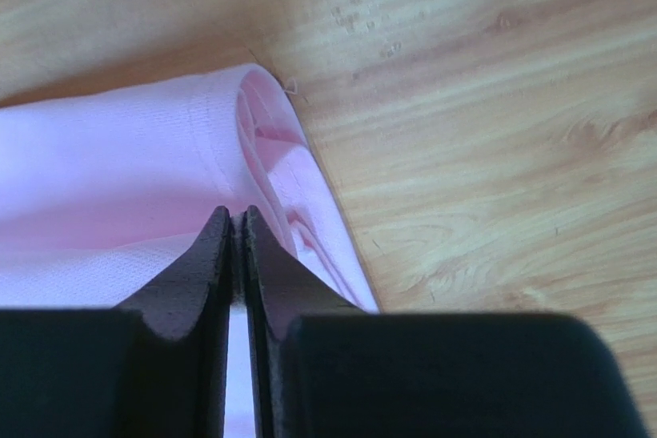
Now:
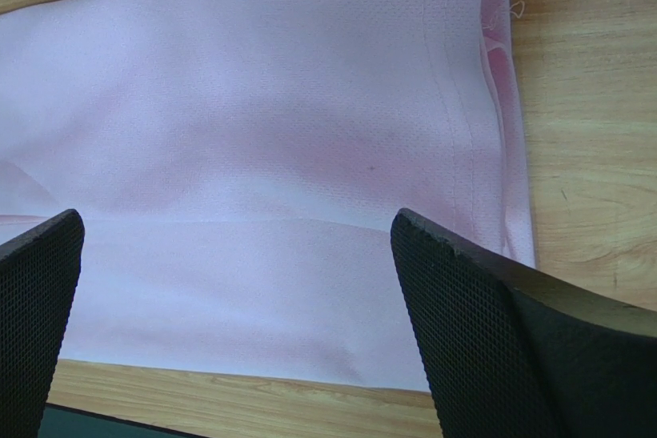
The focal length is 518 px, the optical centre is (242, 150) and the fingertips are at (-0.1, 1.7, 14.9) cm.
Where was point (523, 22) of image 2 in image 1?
[304, 122]
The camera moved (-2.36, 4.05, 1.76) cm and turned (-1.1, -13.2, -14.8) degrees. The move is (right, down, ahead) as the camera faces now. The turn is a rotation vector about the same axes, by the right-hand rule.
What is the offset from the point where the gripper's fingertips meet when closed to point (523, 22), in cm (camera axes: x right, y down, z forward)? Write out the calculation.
In image 1: (304, 122)
Lens distortion: small
With the camera's turn undone = (304, 122) rotated by (1.1, 13.2, 14.8) degrees = (436, 144)
Shift in y = 144 - 22 = 122 px
Pixels from centre = 144 - 150 = -6 px
Depth = (focal length · move down - pixels from centre · move ahead) / shift = (518 · 4.05 - (-6) · 1.76) / 122 = (2097.9 - (-10.56)) / 122 = 2108.46 / 122 = 17.3 cm
Right of the camera = (x - centre x) · depth / focal length = (523 - 242) · 17.3 / 518 = 9.4 cm
Down from the camera = (y - centre y) · depth / focal length = (22 - 150) · 17.3 / 518 = -4.3 cm
From the fingertips = (right, down, depth) - fingertips = (9.4, -4.3, 17.3) - (-0.1, 1.7, 14.9) = (9.5, -6.0, 2.4) cm
Between the fingers? no
